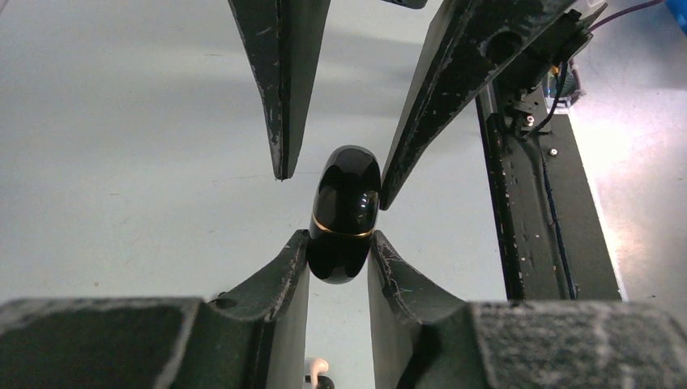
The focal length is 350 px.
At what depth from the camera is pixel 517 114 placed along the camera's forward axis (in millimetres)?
493

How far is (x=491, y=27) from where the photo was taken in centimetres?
8.1

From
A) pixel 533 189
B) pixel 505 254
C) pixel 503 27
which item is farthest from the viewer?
pixel 533 189

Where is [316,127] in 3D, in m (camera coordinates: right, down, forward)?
(-0.040, -0.091, 0.473)

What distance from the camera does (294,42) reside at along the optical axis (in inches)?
3.94

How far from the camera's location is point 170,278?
377 mm

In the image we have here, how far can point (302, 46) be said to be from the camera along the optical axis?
10.9 cm

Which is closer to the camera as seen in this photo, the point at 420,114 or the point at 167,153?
the point at 420,114

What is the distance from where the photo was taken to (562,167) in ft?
1.562

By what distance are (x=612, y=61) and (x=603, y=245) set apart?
340 millimetres

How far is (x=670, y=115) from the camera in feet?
1.755

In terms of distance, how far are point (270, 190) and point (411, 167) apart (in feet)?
1.070

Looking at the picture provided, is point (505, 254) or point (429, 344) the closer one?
point (429, 344)

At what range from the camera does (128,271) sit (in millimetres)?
376

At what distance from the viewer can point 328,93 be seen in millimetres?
498

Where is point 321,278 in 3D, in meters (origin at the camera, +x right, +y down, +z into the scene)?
(-0.009, 0.031, 0.130)

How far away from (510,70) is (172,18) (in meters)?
0.513

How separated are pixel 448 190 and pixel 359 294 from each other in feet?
0.583

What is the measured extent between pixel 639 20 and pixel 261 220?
745 millimetres

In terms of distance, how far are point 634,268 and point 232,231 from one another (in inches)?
19.37

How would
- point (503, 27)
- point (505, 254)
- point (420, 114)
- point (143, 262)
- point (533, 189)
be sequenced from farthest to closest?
point (533, 189) > point (505, 254) > point (143, 262) > point (420, 114) > point (503, 27)

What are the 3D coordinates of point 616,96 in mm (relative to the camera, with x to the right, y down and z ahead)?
(425, -156, 542)

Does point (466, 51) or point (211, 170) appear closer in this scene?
point (466, 51)
